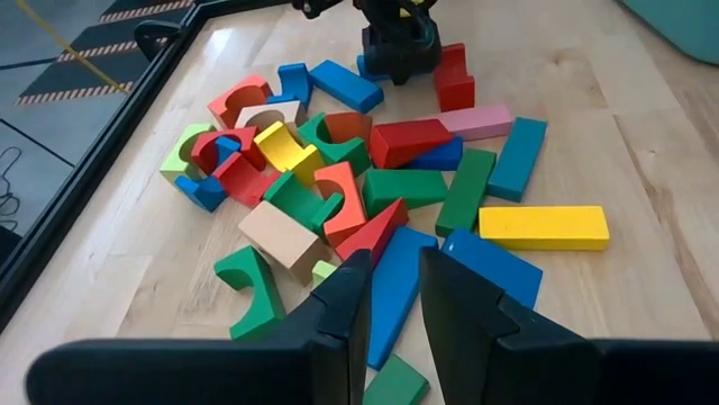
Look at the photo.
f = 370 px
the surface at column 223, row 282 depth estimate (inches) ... 10.9
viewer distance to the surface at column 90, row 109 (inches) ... 90.4
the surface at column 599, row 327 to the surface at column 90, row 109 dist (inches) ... 113.6
